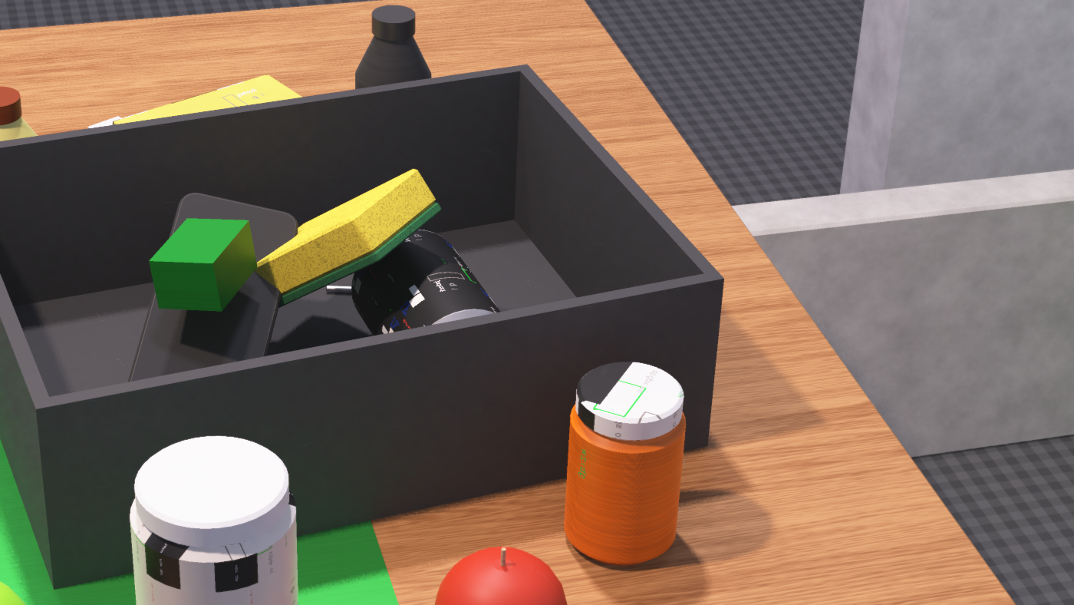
What depth does the camera see the jar at (x=214, y=526) at? (Unit: meters) Tell me briefly. The depth is 1.04 m.
Tell me: point (x=742, y=191) or the block at (x=203, y=264), which is nearer the camera? Tell me briefly. The block at (x=203, y=264) sits closer.
Camera-to-point (x=269, y=173) range? (Unit: meters) Tell me briefly. I'd say 1.46 m.
What's the distance from my viewpoint to point (x=578, y=516)? (Unit: meters) Tell me briefly. About 1.22 m.
Please identify which of point (x=857, y=137) and the sponge at (x=350, y=237) is nearest the camera. Tell me briefly. The sponge at (x=350, y=237) is in front.
how far is it the sponge at (x=350, y=237) to the block at (x=203, y=264)
(Unit: meters) Tell me briefly. Looks like 0.09 m.
